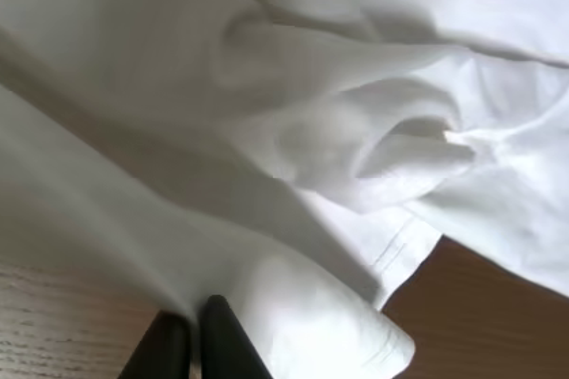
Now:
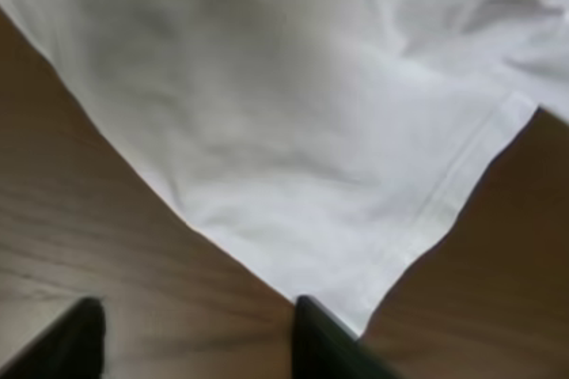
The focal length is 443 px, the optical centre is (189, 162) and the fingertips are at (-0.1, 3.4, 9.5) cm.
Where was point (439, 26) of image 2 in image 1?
[333, 161]
